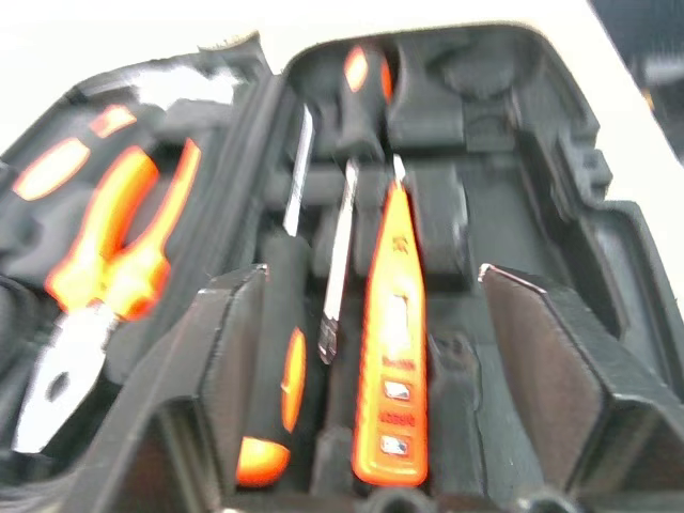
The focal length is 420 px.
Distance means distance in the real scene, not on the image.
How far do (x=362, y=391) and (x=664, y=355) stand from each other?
7.7 centimetres

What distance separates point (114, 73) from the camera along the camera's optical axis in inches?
10.44

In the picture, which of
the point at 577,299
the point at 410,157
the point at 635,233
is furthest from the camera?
the point at 410,157

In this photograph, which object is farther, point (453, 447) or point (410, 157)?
point (410, 157)

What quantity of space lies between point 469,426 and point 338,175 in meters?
0.11

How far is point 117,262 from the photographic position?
0.17m

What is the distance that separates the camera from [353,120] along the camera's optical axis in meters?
0.20

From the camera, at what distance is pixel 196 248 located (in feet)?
0.50

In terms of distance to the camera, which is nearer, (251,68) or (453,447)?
(453,447)

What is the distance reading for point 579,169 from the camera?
15.1 centimetres

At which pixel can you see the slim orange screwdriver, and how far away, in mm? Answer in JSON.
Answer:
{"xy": [391, 343], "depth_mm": 118}

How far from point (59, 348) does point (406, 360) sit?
0.12 m

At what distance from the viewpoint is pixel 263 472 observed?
0.355ft

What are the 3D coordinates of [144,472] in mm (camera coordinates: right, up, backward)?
(-35, -39, -74)

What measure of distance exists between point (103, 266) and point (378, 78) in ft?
0.51

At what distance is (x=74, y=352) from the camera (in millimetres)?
141

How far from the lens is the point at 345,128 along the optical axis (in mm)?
194

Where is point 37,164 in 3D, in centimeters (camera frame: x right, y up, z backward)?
(-15.6, 4.8, -21.3)
